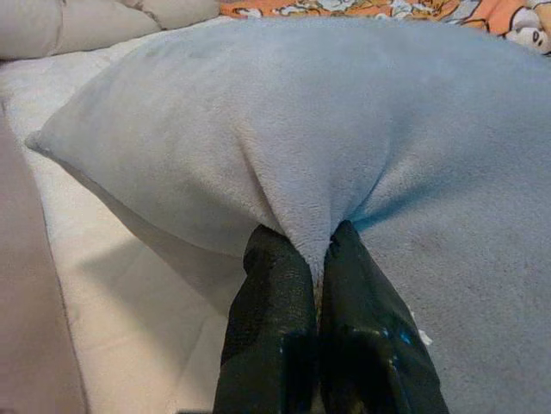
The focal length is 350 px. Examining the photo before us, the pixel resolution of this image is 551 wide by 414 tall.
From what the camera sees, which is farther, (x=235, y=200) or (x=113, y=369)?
(x=113, y=369)

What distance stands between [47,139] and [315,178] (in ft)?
0.75

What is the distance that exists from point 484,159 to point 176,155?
0.10 metres

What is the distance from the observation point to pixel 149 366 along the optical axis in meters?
0.29

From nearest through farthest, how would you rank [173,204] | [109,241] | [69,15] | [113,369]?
[173,204] → [113,369] → [109,241] → [69,15]

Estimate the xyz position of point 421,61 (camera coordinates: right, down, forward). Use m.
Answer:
(0.053, -0.054, 0.130)

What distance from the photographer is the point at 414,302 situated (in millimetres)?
87

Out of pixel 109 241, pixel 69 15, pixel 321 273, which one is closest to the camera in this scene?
pixel 321 273

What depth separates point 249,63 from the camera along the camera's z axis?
121mm

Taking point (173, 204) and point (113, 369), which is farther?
point (113, 369)

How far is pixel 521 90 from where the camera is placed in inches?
5.02

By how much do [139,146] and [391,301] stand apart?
119 mm

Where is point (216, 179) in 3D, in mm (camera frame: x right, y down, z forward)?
(-16, -7, 94)

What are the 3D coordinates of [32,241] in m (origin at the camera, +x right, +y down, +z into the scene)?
(-0.264, 0.036, 0.377)

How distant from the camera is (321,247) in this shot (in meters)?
0.07

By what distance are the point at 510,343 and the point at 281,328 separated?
0.191 feet

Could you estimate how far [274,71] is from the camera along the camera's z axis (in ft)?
0.36

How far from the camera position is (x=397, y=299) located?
0.219 feet

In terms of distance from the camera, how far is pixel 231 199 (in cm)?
9.0

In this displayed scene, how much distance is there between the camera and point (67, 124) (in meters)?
0.22

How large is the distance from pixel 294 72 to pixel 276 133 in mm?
29

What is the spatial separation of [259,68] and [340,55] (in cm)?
3.0

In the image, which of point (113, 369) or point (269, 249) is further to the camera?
point (113, 369)
